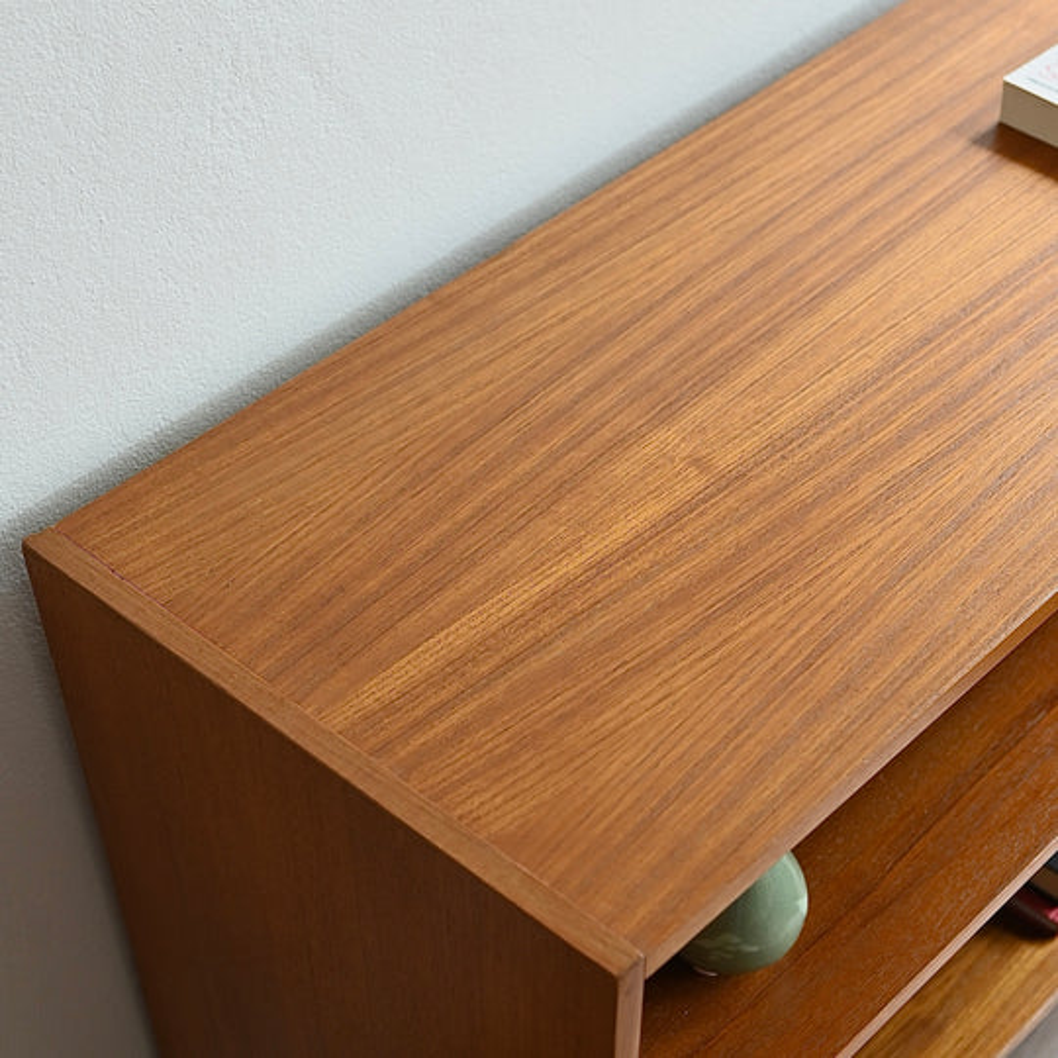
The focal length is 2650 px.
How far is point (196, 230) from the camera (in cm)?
135.5
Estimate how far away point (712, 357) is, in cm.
139.9
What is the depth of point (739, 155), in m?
1.539
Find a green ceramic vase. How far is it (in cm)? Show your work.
Pixel: (755, 923)
Edges: (700, 972), (804, 878)
Size in pixels = √((804 − 700)² + (972 − 878)²) = 140 px
Actual size ≈ 7.0 cm
Depth = focal length × actual size / size in pixels = 2650 × 7.0 / 140 = 132.5 cm
